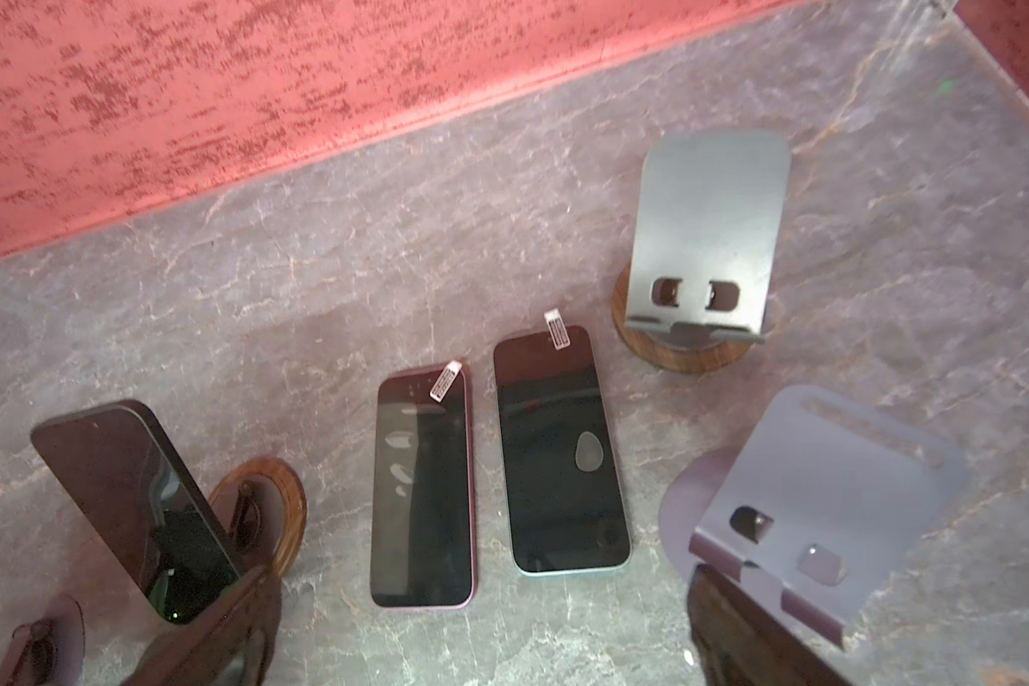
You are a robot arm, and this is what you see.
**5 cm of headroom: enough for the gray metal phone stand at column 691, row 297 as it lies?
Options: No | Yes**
No

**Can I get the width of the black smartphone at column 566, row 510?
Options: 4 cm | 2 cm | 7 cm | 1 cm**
7 cm

